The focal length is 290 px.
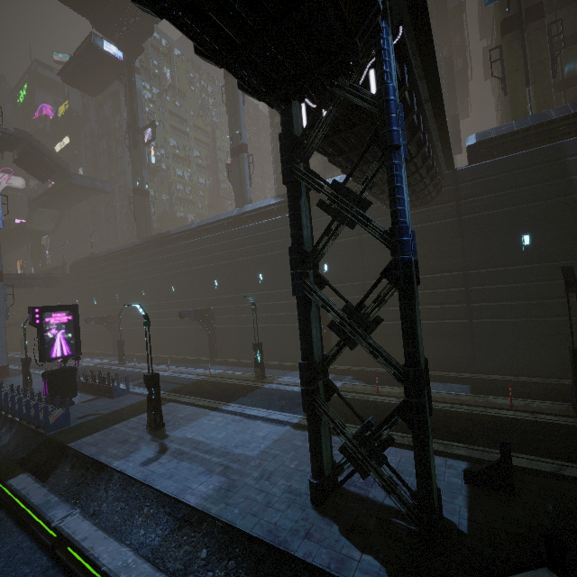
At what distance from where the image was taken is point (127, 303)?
3659 cm

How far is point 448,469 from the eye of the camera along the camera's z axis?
8391 mm

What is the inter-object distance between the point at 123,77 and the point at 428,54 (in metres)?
47.4

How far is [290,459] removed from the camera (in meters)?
9.61

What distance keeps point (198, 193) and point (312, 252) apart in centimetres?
6370

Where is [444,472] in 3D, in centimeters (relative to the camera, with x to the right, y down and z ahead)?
(447, 527, 825)

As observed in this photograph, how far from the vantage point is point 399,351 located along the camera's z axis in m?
19.0

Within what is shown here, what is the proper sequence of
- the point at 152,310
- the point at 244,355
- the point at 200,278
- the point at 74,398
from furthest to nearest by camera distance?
the point at 152,310, the point at 200,278, the point at 244,355, the point at 74,398

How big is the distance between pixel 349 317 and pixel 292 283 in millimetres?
1705

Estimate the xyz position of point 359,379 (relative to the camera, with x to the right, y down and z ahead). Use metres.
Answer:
(4.31, 5.52, 17.56)

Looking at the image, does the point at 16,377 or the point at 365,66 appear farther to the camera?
the point at 16,377

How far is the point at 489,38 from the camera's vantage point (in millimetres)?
44344

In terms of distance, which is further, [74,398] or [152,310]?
[152,310]

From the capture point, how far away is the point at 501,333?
1586 centimetres

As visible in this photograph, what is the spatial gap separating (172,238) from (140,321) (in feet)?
36.4

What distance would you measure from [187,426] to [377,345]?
1033 cm

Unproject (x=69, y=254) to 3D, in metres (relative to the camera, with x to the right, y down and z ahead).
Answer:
(-52.67, -8.14, 69.50)

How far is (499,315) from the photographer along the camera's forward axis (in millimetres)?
15898

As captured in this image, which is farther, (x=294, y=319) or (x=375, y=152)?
(x=294, y=319)

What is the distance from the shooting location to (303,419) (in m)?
12.6

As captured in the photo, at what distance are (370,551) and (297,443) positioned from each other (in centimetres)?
483

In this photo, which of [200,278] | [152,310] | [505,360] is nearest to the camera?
[505,360]

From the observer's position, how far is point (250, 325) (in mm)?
25562
